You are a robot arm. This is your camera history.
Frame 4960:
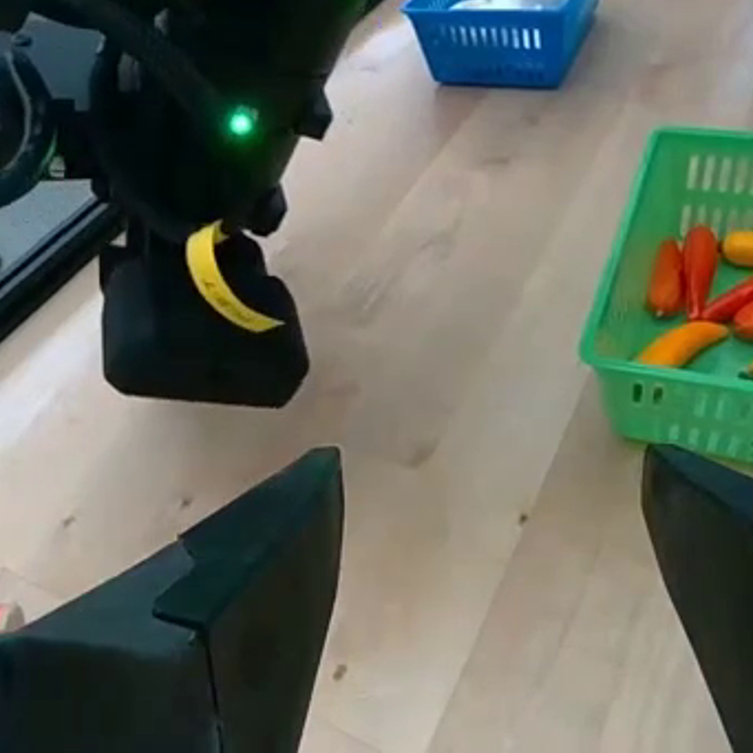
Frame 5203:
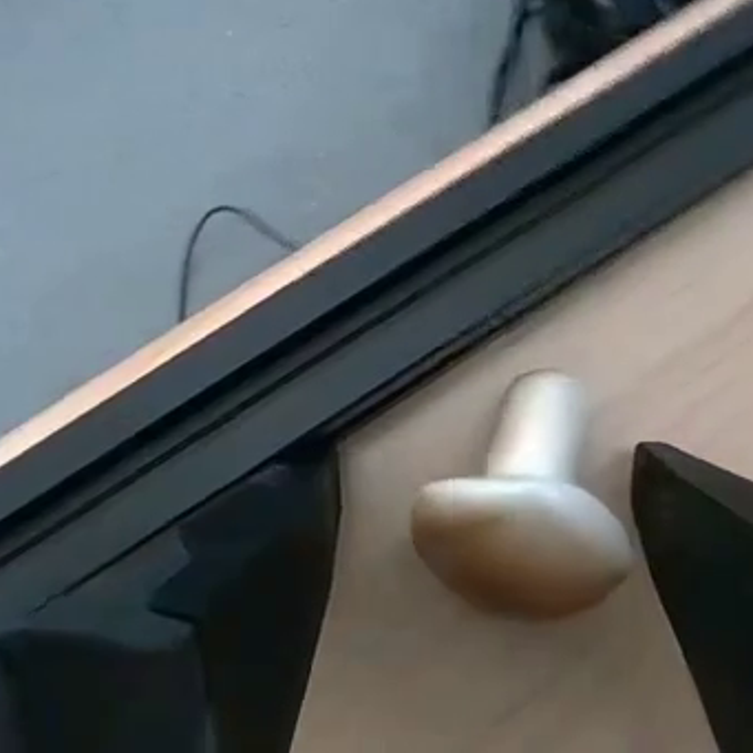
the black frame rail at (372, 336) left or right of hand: Left.
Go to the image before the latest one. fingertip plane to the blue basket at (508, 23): 402 mm.
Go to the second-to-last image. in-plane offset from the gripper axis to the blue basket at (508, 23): Right 43 mm, then up 104 mm.
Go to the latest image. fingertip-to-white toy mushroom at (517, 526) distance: 19 mm.
